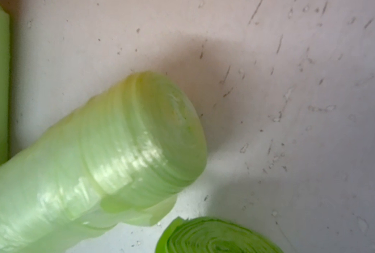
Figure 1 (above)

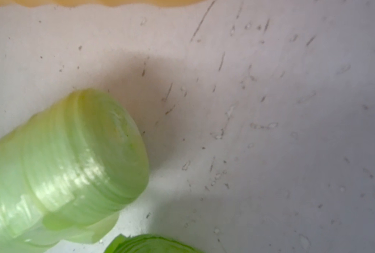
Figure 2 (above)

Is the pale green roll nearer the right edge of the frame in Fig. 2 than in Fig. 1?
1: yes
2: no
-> 2: no
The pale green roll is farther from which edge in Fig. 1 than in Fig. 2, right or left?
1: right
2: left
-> 2: left
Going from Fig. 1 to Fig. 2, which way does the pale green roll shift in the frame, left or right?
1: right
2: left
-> 2: left
